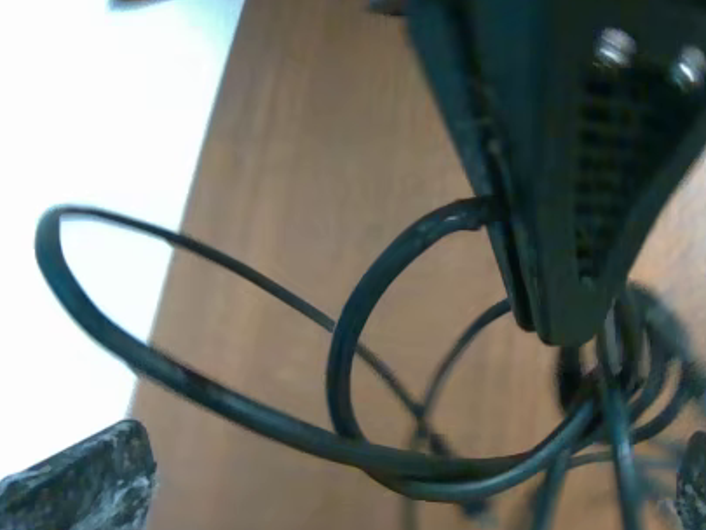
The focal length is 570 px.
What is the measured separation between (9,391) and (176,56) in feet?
1.330

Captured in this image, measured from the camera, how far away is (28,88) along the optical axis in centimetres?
55.4

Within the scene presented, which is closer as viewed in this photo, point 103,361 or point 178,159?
point 103,361

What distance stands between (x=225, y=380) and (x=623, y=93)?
0.506 meters

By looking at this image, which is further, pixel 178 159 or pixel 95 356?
pixel 178 159

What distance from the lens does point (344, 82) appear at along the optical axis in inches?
25.09

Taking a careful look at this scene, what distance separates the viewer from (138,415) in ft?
1.949

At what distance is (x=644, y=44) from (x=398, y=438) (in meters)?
0.392

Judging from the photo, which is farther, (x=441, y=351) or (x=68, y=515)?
(x=441, y=351)

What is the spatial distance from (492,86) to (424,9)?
0.079 feet

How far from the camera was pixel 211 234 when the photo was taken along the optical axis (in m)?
0.646

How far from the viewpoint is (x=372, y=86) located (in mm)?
613

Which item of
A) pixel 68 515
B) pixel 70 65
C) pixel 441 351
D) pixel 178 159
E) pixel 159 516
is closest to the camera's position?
pixel 68 515

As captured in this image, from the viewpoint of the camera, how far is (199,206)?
675 mm

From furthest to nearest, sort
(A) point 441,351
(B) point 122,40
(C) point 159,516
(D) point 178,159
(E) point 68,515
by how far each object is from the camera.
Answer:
1. (D) point 178,159
2. (B) point 122,40
3. (C) point 159,516
4. (A) point 441,351
5. (E) point 68,515

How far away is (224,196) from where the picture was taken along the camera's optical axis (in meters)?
0.661

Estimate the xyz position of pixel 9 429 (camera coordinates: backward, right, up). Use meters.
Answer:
(-0.528, -0.293, -0.142)

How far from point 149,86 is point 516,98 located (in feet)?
2.107

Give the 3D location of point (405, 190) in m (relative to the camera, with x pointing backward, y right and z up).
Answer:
(-0.536, 0.051, 0.070)

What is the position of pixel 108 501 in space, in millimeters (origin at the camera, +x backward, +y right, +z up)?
(-86, -34, -34)

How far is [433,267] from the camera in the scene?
48.8 cm

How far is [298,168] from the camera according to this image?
0.620 metres

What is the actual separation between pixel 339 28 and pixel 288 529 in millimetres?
540
